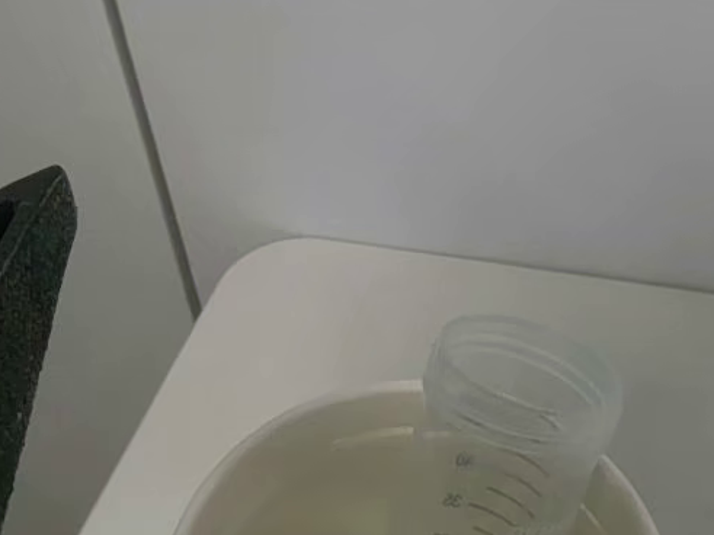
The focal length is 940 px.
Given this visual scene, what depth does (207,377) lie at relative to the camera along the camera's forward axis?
310 mm

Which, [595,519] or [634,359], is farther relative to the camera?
[634,359]

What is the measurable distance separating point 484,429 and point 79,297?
297 mm

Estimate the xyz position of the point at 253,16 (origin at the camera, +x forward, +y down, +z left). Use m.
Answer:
(0.287, -0.078, 0.032)

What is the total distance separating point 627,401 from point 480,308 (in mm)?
56

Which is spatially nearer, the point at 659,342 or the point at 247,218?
the point at 659,342

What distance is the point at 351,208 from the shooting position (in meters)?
0.331

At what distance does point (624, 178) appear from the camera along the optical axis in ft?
0.944

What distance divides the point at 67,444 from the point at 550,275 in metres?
0.344

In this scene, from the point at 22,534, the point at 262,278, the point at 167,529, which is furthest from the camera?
the point at 22,534

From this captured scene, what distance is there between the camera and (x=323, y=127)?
309mm

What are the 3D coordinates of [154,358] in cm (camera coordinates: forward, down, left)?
(44.9, 4.3, 9.6)

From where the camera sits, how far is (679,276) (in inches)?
12.19

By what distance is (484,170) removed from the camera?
302 mm

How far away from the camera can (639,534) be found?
0.152 m

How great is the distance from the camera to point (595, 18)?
9.97 inches

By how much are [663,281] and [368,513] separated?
6.45 inches
